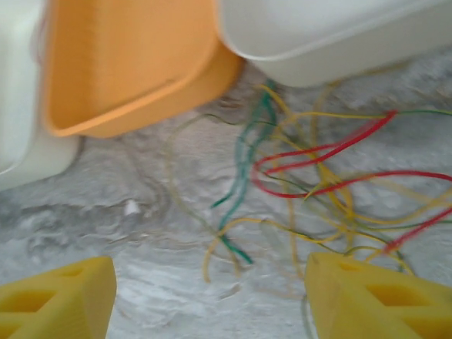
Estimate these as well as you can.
Q1. What move do the gripper fingers need, in their own frame, to reach the clipped orange tray seen at <136, 56>? (Unit: centimeters) Round it. Return JSON. Use signs: + is left and up and forward.
A1. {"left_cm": 9, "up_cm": 2, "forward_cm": 33}

